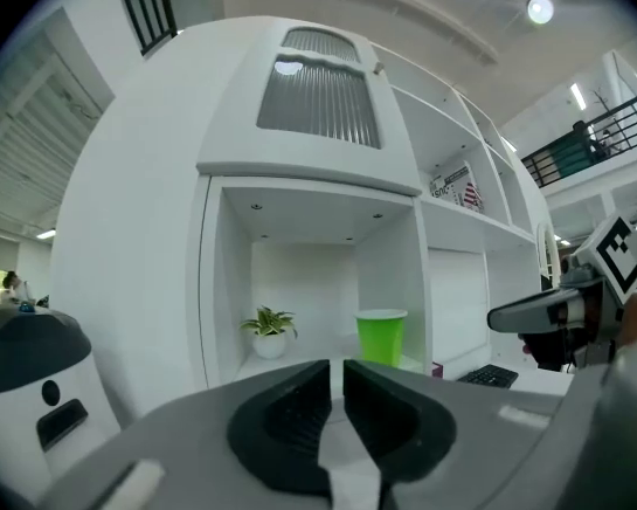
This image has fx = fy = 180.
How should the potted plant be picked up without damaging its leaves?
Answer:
Grip the pot gently, keeping it upright.
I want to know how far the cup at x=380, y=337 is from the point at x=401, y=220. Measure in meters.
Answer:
0.180m
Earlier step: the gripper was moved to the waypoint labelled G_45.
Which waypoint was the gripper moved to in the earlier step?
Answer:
G_45
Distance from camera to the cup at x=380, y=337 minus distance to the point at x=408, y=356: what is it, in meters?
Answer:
-0.031m
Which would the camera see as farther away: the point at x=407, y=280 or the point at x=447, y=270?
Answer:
the point at x=447, y=270
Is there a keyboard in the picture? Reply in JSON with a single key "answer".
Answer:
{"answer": "yes"}
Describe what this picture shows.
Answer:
A gripper with dark jaws faces a white cabinet with open shelves, where a small potted plant and a green container sit in a nook, with a keyboard off to the right.
